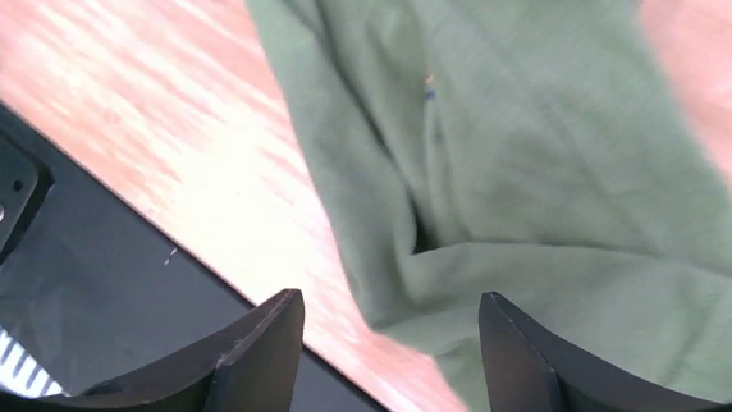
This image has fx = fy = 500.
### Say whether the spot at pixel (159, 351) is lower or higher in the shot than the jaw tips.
The spot at pixel (159, 351) is lower in the shot.

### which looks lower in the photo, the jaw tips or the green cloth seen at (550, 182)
The jaw tips are lower in the photo.

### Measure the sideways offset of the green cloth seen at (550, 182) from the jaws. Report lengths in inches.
Close to 2.6 in to the right.

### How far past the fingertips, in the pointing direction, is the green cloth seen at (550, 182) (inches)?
2.8 in more.

